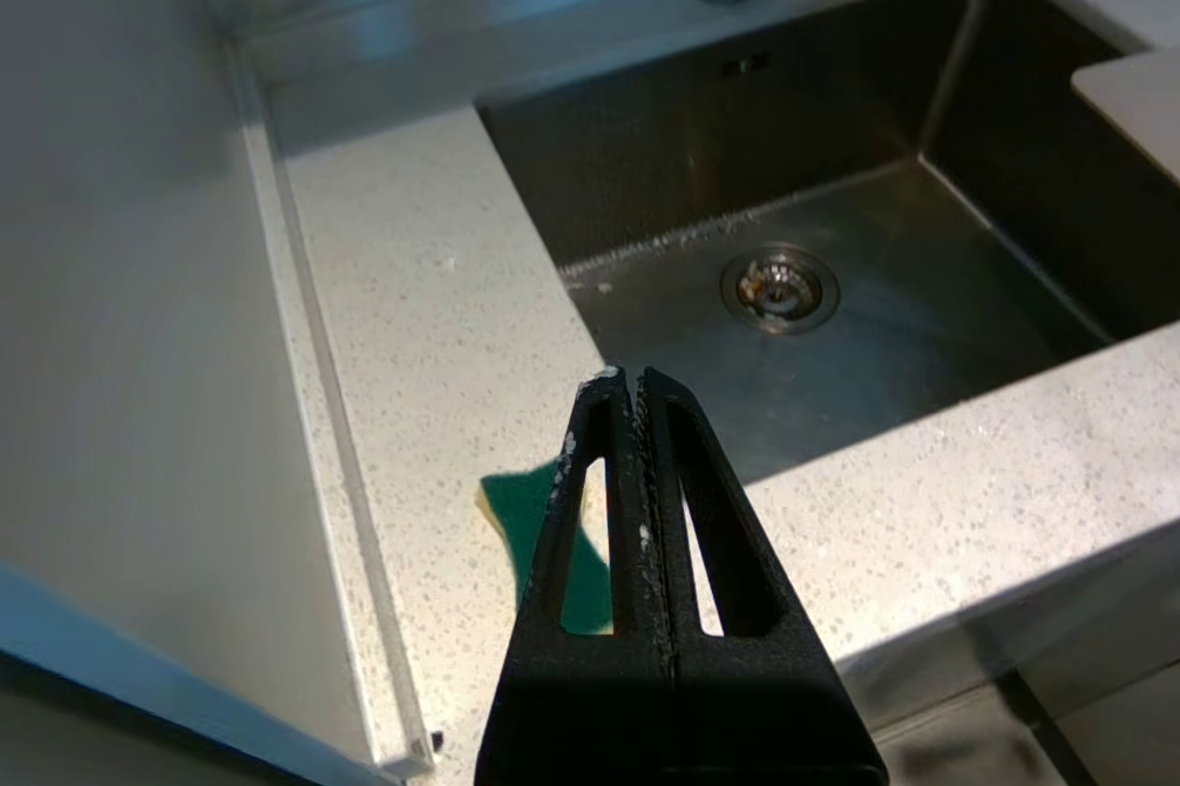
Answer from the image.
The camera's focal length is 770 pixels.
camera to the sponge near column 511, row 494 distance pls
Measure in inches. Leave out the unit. 15.2
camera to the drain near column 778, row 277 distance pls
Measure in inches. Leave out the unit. 30.8
